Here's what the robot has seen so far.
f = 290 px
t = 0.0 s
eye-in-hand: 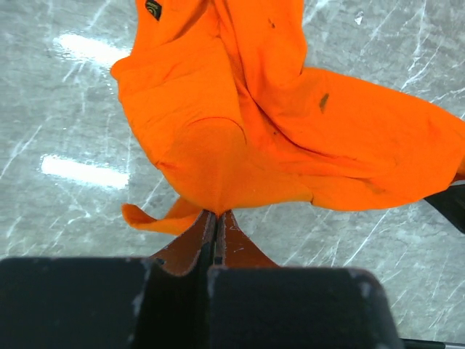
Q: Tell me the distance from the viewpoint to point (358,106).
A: 335 mm
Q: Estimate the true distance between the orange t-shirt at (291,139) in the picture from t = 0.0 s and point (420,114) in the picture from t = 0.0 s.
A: 177 mm
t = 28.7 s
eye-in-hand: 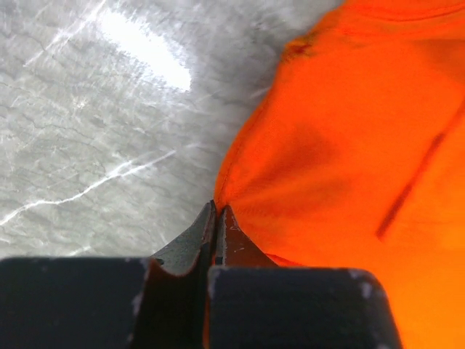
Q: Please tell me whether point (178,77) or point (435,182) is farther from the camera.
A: point (435,182)
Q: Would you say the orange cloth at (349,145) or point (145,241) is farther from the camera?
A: point (145,241)
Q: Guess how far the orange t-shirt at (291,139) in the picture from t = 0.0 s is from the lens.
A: 318 mm
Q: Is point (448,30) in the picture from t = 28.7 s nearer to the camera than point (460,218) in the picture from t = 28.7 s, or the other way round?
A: point (448,30) in the picture from t = 28.7 s
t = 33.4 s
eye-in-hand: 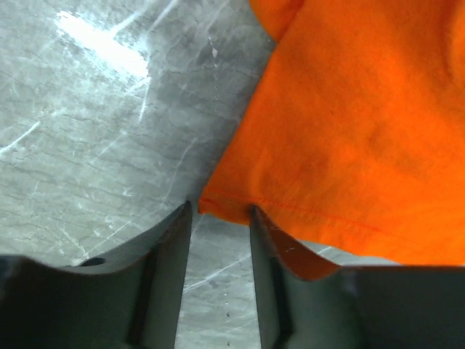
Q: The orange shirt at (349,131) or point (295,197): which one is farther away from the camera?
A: point (295,197)
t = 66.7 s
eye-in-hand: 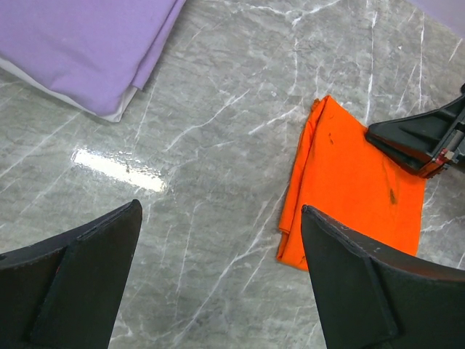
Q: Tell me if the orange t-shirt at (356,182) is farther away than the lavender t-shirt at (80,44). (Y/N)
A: Y
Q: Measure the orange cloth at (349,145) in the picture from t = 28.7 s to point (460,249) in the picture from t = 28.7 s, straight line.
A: 110 mm
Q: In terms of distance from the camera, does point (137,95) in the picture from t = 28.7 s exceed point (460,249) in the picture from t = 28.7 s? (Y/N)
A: N
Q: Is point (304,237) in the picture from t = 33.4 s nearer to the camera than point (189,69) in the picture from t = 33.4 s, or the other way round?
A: point (189,69) in the picture from t = 33.4 s
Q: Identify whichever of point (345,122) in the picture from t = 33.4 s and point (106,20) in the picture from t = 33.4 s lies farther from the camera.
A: point (345,122) in the picture from t = 33.4 s
